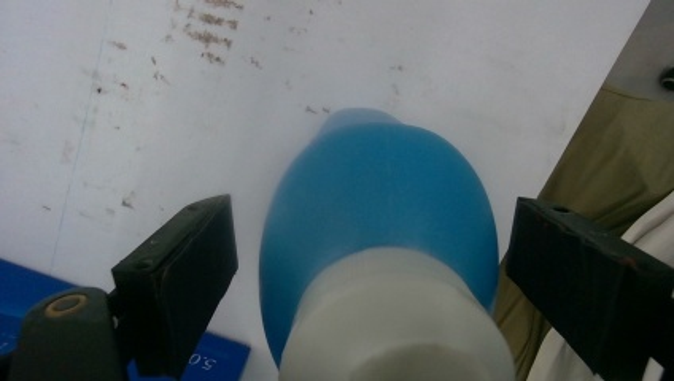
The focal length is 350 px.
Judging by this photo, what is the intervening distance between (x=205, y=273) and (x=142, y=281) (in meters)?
0.02

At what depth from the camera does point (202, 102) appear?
0.722 feet

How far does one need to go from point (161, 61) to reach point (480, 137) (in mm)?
208

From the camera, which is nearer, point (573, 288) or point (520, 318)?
point (573, 288)

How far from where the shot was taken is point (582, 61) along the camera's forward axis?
21.0 cm

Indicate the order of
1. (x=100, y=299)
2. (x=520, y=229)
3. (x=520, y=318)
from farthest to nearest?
(x=520, y=318) → (x=520, y=229) → (x=100, y=299)

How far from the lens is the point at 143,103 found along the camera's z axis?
8.69 inches

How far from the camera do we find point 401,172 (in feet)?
0.21

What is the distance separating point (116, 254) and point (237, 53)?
16.6 centimetres

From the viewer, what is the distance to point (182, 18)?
209 millimetres

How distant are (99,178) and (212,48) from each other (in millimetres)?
118

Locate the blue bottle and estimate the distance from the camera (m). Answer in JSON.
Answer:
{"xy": [374, 230], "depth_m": 0.060}

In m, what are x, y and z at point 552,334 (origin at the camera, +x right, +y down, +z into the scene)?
(0.213, 0.141, 0.339)

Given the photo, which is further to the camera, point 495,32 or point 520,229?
point 495,32

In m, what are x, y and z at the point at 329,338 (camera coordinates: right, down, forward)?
(-0.001, 0.016, 0.037)

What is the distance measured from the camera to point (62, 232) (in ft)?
0.80

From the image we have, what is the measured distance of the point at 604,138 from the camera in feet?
1.03

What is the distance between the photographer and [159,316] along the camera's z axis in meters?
0.06
